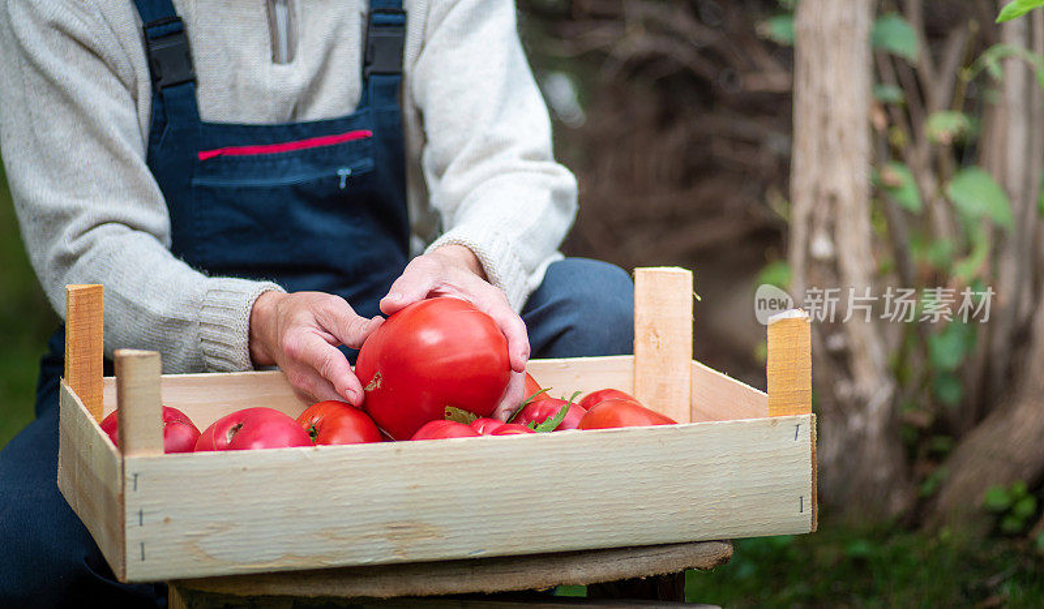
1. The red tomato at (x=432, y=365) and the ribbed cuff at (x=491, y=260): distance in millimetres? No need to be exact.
It comes to 172 mm.
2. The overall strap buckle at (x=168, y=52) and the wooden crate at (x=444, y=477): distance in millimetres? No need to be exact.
It comes to 545 mm.
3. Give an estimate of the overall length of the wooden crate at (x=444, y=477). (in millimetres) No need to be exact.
Somewhere around 485 mm.
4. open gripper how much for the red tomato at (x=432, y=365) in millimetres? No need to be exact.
It's about 104 mm across.
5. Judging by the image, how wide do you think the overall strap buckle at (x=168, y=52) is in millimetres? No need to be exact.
36 mm or so.
